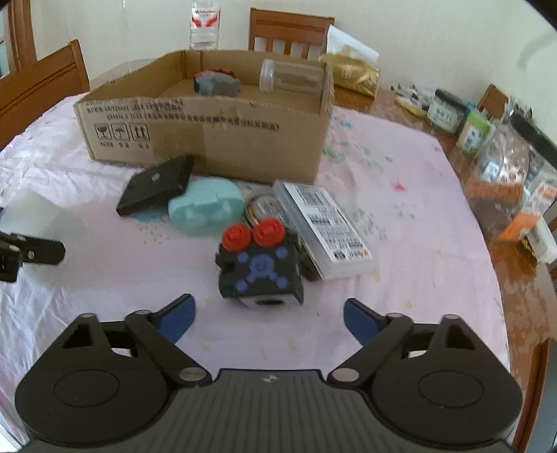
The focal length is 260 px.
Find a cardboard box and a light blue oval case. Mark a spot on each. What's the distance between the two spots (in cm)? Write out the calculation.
Cardboard box: at (148, 117), depth ~ 18.8 cm
Light blue oval case: at (211, 203), depth ~ 18.4 cm
Gap in the image plane ~ 10.1 cm
Depth gap = 18.8 - 18.4 = 0.4 cm
Straight-line distance = sqrt(gap in the image plane**2 + depth gap**2) = sqrt(10.1**2 + 0.4**2) = 10.1 cm
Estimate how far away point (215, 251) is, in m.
0.18
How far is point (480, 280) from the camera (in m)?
0.19
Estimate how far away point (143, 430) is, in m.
0.03
